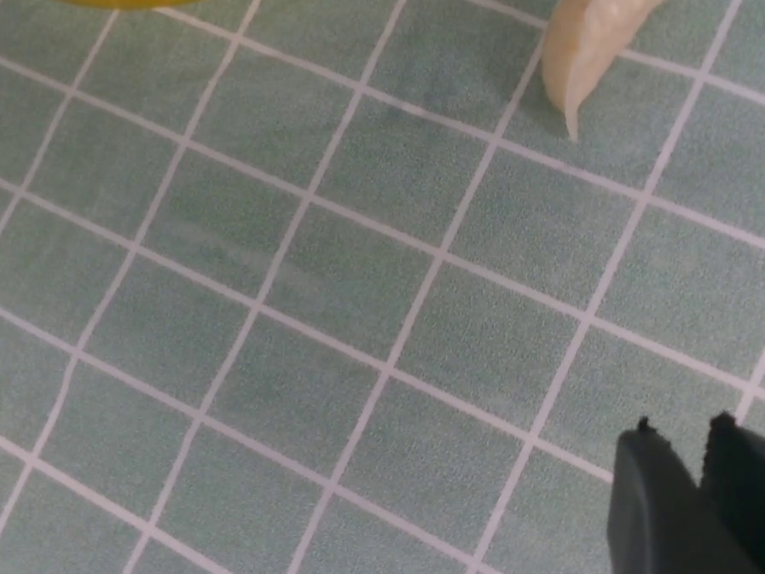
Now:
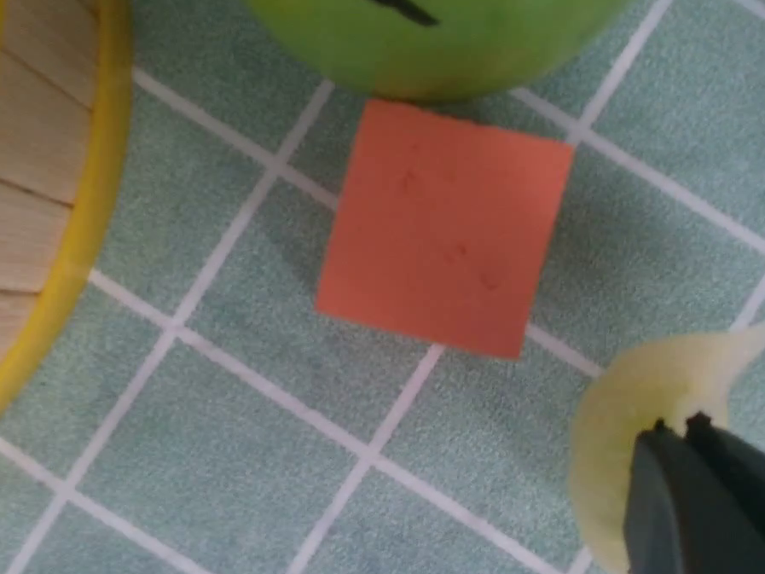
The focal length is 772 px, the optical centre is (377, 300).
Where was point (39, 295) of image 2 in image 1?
out of view
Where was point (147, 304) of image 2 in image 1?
out of view
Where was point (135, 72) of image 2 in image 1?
out of view
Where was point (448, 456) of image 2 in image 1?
out of view
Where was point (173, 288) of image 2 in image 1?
out of view
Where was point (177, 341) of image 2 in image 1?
out of view
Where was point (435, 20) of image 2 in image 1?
out of view
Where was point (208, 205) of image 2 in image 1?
out of view
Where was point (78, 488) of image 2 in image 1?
out of view
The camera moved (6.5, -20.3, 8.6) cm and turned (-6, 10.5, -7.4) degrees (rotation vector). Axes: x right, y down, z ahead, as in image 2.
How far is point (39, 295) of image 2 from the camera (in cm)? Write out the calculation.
Same point in image 1: out of view, so can't triangulate
Depth by eye ≈ 14.3 cm
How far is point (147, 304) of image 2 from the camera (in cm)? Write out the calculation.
Same point in image 1: out of view, so can't triangulate
Depth by eye ≈ 15.9 cm
